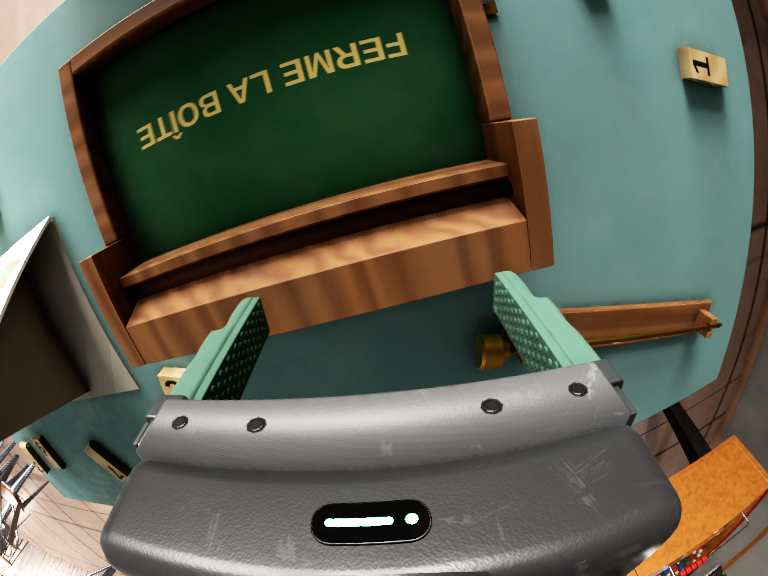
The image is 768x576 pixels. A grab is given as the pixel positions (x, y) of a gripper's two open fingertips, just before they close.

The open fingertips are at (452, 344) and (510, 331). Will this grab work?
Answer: Yes

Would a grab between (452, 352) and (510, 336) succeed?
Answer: Yes

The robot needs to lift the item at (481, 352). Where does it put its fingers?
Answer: [[457, 339], [505, 336]]

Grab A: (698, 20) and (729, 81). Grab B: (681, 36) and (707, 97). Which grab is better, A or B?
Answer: B

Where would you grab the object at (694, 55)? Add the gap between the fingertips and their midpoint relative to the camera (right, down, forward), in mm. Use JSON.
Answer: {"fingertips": [[697, 43], [704, 93]], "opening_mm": 51, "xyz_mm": [295, -204, 183]}

